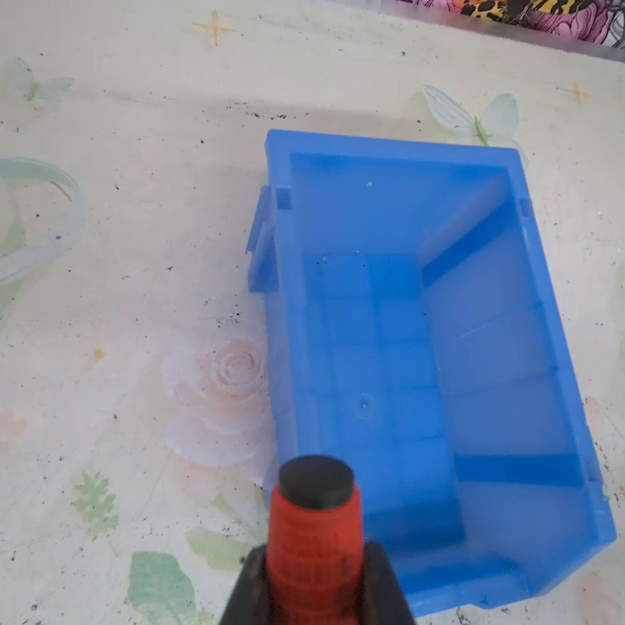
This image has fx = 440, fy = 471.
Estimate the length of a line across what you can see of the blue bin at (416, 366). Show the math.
Actual size ~ 24.7 cm
Edges: (354, 137), (475, 605)
Apparent size = sqrt((475 - 354)**2 + (605 - 137)**2) = 483 px
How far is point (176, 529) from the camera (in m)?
0.263
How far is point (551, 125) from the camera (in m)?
0.447
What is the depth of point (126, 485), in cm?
26.3
